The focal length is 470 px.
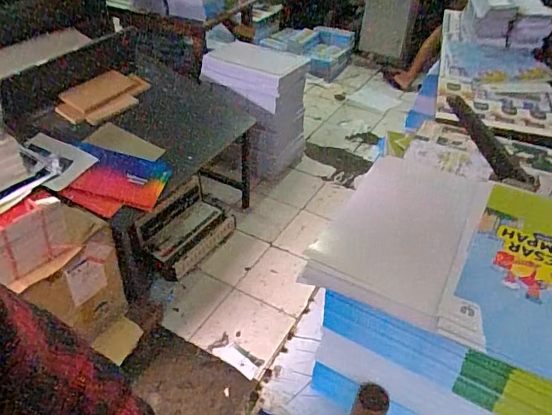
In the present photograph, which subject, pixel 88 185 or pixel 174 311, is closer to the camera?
pixel 88 185

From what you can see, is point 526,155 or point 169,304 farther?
point 169,304

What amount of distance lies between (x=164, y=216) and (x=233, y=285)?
0.47 meters

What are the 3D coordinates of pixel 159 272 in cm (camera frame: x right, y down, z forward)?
(-49.8, 27.7, 200.7)

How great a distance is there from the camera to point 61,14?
2.31 meters

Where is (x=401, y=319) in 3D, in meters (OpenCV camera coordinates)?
(0.132, 0.117, 0.493)

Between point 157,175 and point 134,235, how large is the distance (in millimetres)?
511

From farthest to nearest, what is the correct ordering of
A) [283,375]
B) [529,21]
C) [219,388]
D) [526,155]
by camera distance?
[529,21], [219,388], [526,155], [283,375]

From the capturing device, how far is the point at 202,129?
2.44 m

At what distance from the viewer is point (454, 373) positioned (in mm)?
510

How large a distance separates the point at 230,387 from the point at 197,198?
37.60 inches

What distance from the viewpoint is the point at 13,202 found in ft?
4.02

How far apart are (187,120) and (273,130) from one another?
18.96 inches

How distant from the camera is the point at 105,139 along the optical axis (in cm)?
187.7

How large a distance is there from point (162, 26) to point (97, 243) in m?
1.58

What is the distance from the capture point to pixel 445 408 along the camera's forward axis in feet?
1.82

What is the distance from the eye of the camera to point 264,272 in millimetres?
2091

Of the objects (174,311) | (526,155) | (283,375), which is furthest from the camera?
(174,311)

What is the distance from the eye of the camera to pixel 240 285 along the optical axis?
2019 mm

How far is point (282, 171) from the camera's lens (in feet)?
8.69

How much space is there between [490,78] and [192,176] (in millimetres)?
1399

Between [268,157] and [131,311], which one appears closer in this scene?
[131,311]

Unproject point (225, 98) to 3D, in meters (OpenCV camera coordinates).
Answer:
(-0.274, -0.595, 2.547)
